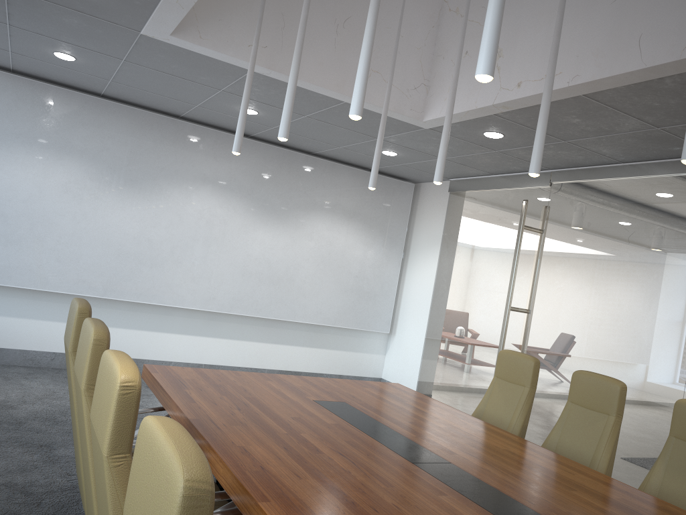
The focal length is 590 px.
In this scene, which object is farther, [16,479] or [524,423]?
[524,423]

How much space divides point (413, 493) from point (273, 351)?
645cm

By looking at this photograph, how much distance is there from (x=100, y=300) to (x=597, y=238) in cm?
615

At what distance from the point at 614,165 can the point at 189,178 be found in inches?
207

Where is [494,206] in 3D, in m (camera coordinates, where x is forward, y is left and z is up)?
(8.16, -2.08, 0.70)

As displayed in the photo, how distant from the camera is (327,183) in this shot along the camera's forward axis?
8983 mm

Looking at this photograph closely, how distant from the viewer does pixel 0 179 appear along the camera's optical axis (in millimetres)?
6959

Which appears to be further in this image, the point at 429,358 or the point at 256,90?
the point at 429,358

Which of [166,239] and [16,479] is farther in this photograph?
[166,239]

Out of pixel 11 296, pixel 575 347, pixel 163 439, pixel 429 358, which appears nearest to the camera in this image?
pixel 163 439

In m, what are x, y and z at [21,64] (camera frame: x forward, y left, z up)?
(6.69, 3.62, 2.17)

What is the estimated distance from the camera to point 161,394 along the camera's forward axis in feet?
12.4

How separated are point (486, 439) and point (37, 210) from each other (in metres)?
5.92

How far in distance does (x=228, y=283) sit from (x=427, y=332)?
120 inches

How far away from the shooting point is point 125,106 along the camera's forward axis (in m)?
7.57

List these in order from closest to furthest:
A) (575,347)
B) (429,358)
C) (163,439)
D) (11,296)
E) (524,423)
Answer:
(163,439) → (524,423) → (575,347) → (11,296) → (429,358)

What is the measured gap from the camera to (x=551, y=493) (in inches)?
118

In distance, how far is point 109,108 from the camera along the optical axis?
7.48 m

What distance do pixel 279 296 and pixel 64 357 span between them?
9.66ft

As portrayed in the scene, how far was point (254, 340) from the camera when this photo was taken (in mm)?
8794

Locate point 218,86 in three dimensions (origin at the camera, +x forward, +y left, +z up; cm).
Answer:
(620, 130, 178)

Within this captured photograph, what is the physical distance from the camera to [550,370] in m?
6.88

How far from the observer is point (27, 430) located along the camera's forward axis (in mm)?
5141
